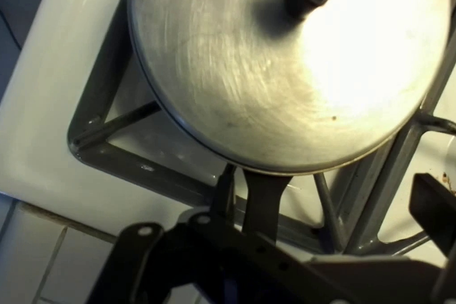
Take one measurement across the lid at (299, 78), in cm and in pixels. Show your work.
Actual span ≈ 13.8 cm
Edges: (147, 78), (432, 78)
Span in pixels = 432 - 147 = 285 px
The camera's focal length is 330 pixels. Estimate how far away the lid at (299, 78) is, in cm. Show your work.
Distance from the camera = focal length × actual span / span in pixels = 330 × 13.8 / 285 = 16.0 cm
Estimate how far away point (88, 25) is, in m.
0.237
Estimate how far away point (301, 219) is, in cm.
28.0
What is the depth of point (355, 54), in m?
0.156
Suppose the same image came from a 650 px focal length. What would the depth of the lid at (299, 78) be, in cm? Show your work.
Distance from the camera = focal length × actual span / span in pixels = 650 × 13.8 / 285 = 31.5 cm
